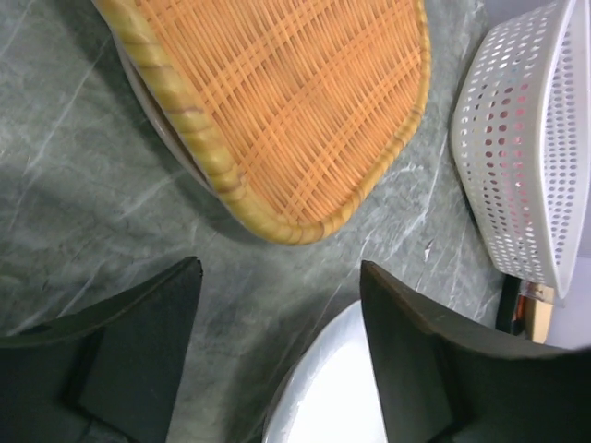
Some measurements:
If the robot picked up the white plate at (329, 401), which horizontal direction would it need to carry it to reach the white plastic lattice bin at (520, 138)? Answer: right
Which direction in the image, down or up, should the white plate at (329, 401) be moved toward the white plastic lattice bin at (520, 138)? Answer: up
